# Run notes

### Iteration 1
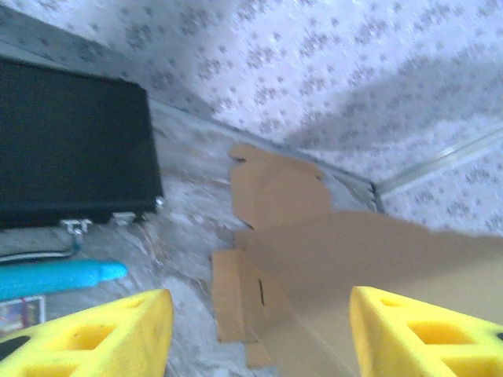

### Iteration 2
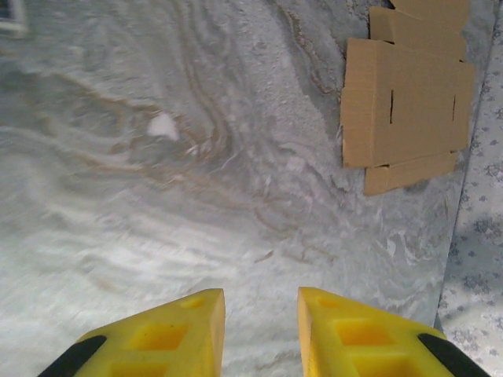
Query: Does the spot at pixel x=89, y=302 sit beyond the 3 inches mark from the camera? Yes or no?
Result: yes
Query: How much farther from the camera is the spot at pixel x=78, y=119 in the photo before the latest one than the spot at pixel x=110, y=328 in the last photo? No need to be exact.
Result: 13 inches
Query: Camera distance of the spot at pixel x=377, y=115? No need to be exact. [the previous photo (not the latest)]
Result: 25 inches
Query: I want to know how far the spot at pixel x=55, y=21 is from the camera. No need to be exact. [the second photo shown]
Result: 7 inches
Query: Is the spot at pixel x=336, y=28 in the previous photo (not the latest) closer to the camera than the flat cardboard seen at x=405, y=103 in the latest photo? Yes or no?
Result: no
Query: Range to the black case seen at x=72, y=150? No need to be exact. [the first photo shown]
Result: 14 inches
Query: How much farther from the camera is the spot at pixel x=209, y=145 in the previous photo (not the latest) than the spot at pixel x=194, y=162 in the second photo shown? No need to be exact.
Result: 14 inches
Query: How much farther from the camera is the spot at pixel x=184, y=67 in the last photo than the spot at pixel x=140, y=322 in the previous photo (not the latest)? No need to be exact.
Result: 6 inches
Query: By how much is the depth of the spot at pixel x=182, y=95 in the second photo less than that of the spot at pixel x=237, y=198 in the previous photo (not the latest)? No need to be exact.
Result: 14 inches
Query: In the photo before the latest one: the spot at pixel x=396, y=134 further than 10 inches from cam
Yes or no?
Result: yes
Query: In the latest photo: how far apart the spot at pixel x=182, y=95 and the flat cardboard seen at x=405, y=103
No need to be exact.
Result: 12 inches
